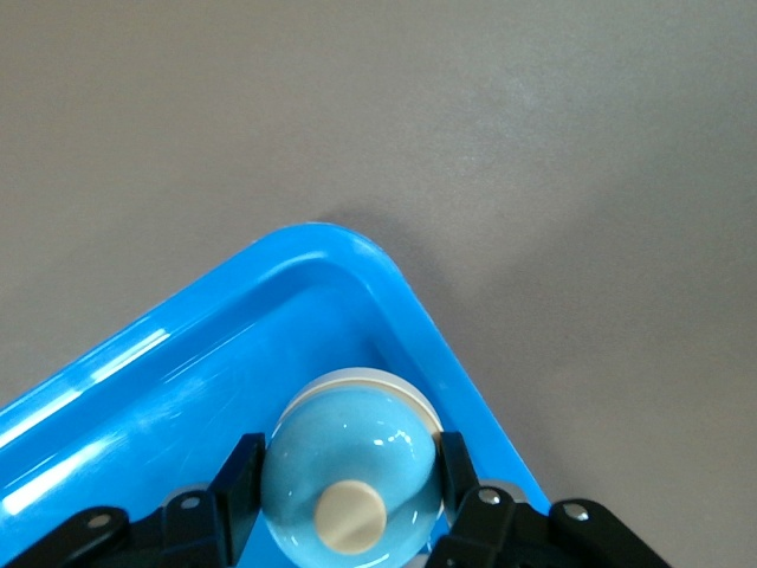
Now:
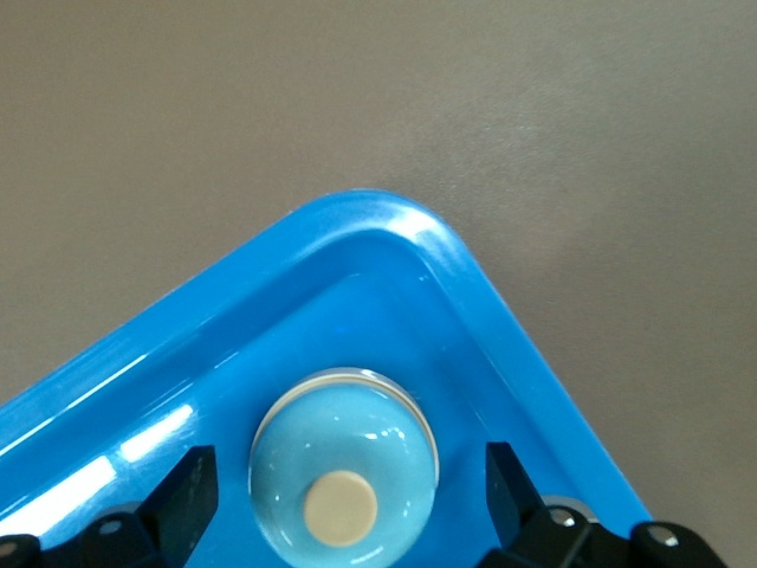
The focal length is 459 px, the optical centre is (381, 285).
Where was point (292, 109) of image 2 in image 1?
[264, 138]
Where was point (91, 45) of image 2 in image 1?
[87, 77]
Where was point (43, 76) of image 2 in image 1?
[45, 105]
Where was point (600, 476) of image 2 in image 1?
[504, 460]
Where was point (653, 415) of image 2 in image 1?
[566, 409]
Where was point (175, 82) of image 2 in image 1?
[161, 111]
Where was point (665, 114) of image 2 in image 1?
[596, 147]
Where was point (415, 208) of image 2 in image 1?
[361, 241]
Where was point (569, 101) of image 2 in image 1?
[510, 134]
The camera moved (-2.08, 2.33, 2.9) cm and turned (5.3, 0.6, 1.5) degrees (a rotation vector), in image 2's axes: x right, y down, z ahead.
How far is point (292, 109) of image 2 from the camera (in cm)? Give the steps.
Match in image 1: (264, 138)
Lens distortion: small
With the camera's turn undone = (264, 138) rotated by (-5.3, -0.6, -1.5) degrees = (259, 186)
Parallax in y = 186 - 109 = 77 px
Pixels from centre = 186 - 285 = -99 px
Depth = (focal length * move down - pixels from centre * move ahead) / parallax = (459 * 2.33 - (-99) * 2.9) / 77 = (1069.47 - (-287.1)) / 77 = 1356.57 / 77 = 17.6 cm
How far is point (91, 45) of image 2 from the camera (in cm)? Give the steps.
Match in image 1: (87, 77)
Lens distortion: small
With the camera's turn undone = (87, 77) rotated by (-5.3, -0.6, -1.5) degrees = (86, 133)
Parallax in y = 133 - 45 = 88 px
Pixels from centre = 133 - 285 = -152 px
Depth = (focal length * move down - pixels from centre * move ahead) / parallax = (459 * 2.33 - (-152) * 2.9) / 88 = (1069.47 - (-440.8)) / 88 = 1510.27 / 88 = 17.2 cm
